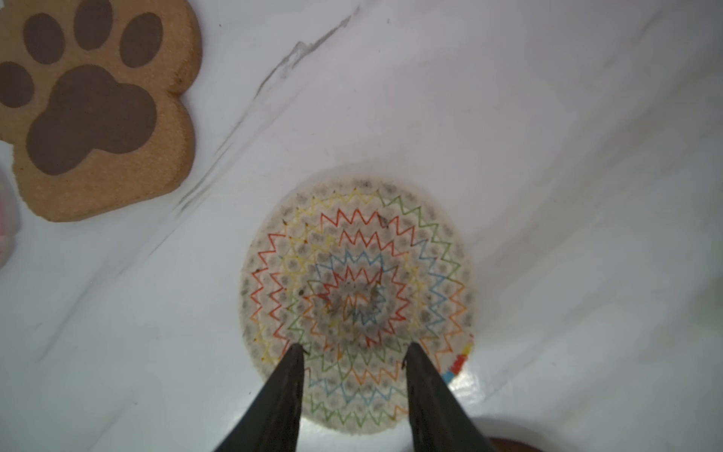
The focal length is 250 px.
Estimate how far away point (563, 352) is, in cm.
10.9
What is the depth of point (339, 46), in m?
0.115
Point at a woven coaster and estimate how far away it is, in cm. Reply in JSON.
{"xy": [357, 274], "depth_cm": 11.6}
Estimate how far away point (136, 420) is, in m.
0.125
